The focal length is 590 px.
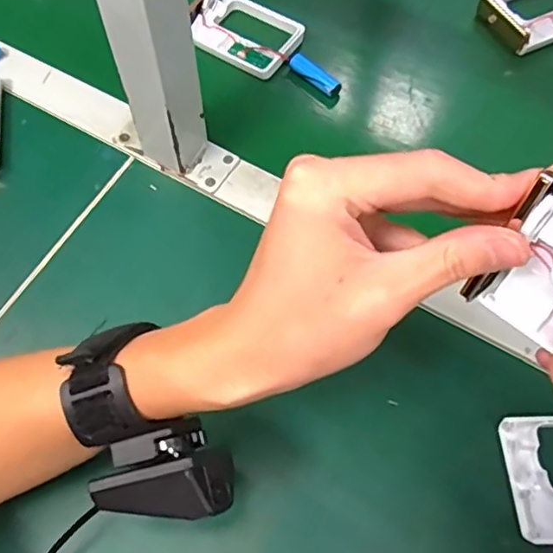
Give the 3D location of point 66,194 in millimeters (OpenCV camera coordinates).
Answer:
(-164, -64, 446)

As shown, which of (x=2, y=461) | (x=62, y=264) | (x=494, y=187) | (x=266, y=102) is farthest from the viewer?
(x=266, y=102)

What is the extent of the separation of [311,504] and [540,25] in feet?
1.437

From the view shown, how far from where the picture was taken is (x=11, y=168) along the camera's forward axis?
0.459 m

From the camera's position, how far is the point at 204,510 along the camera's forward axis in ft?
0.860

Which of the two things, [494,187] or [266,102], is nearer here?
[494,187]

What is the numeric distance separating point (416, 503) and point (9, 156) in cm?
39.3

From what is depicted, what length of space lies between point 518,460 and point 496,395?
0.039 m

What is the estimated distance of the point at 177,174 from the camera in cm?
45.5

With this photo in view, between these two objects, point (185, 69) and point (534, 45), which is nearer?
point (185, 69)

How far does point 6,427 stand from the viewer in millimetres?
270

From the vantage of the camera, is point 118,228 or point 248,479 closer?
point 248,479

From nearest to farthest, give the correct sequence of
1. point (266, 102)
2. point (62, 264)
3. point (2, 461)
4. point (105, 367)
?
point (105, 367)
point (2, 461)
point (62, 264)
point (266, 102)

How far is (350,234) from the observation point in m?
0.210

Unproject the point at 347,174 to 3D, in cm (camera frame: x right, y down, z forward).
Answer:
(2.4, -3.6, 20.4)

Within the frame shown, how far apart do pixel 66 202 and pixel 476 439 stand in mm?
331

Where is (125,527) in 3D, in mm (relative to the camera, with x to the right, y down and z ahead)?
(-91, 150, 359)

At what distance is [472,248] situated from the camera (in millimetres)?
213

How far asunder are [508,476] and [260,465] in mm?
147

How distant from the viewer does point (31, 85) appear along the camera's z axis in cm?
49.6

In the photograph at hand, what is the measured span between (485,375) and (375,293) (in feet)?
0.662

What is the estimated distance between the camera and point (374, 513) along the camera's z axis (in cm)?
37.0

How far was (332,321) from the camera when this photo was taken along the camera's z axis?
21.6 centimetres
